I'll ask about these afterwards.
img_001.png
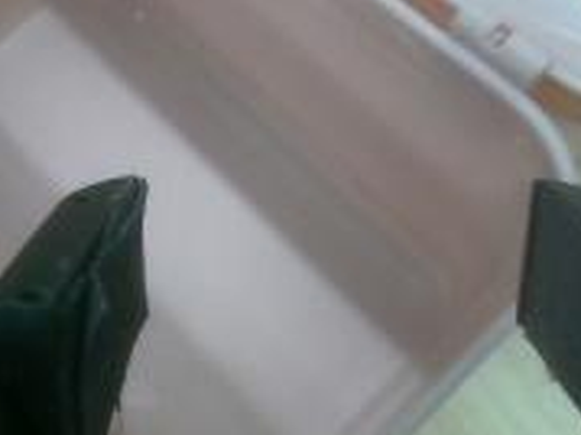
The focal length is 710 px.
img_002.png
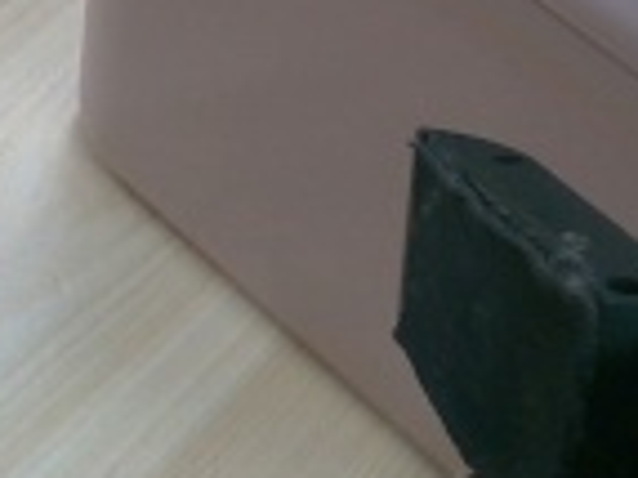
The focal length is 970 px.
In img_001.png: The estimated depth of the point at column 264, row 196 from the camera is 26 cm.
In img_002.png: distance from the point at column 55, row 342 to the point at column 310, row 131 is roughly 8 cm
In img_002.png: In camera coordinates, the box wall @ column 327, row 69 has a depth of 16 cm.
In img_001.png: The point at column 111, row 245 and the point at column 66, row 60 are 22 cm apart.
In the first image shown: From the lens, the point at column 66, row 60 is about 28 cm away.
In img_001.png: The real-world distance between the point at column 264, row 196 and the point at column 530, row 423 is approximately 12 cm.
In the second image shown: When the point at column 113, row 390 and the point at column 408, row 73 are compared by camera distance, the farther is the point at column 113, row 390.
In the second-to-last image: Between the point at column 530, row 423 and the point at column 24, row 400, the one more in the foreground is the point at column 24, row 400.
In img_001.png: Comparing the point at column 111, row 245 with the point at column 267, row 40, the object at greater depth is the point at column 267, row 40.
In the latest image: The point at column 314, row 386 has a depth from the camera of 22 cm.
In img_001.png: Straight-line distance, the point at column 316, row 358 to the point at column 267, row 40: 11 cm.
